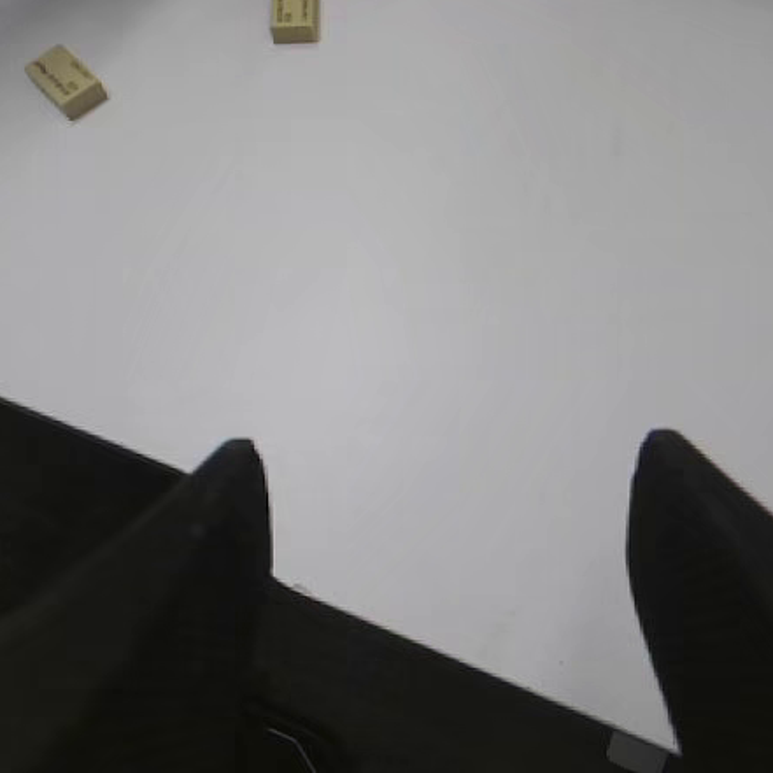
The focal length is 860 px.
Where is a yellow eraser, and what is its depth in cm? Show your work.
Location: (63, 79)
Opposite edges: (41, 56), (92, 107)
Size in the image = √((92 - 41)² + (107 - 56)²) = 72 px
Physical size ≈ 3.3 cm
Depth = focal length × physical size / size in the image = 860 × 3.3 / 72 = 39.4 cm
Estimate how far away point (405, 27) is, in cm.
42.8
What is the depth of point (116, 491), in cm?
103.5
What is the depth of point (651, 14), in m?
0.432
